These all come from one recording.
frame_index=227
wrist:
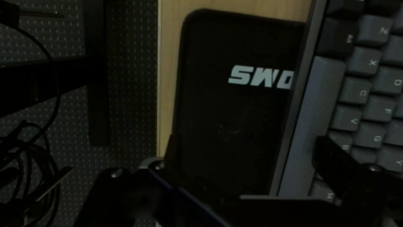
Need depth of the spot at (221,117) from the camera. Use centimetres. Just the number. 19
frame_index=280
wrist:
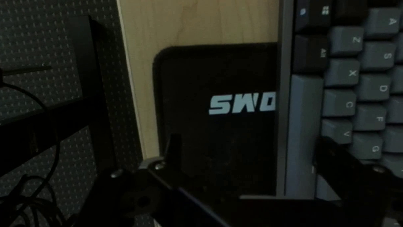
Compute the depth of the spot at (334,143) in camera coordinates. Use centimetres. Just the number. 14
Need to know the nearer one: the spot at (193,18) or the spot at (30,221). spot at (193,18)
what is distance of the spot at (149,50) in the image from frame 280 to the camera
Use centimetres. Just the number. 17
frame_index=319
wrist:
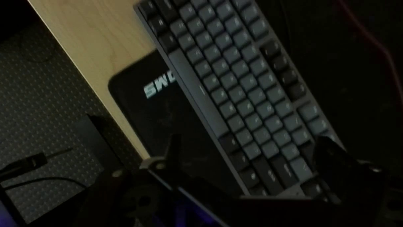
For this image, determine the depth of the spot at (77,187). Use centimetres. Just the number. 109
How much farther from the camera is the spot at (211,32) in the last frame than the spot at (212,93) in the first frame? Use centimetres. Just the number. 11
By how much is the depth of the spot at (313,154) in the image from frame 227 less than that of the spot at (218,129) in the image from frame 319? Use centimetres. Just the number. 13
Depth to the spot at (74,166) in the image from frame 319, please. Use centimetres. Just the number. 109
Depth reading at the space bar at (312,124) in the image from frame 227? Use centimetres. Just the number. 17
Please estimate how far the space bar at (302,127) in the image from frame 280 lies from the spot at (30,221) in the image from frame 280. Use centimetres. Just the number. 48
